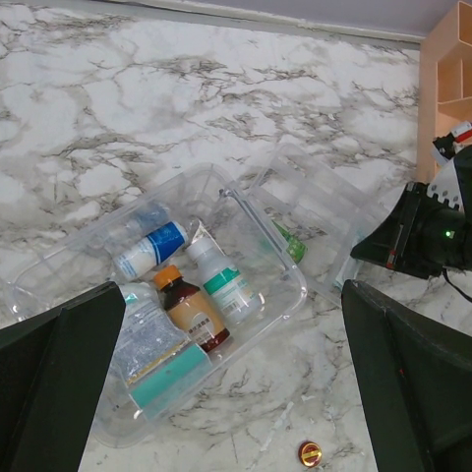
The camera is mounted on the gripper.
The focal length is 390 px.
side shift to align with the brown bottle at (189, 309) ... 5.5 centimeters left
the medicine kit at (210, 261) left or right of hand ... left
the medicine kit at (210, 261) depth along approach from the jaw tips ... 17.4 centimeters
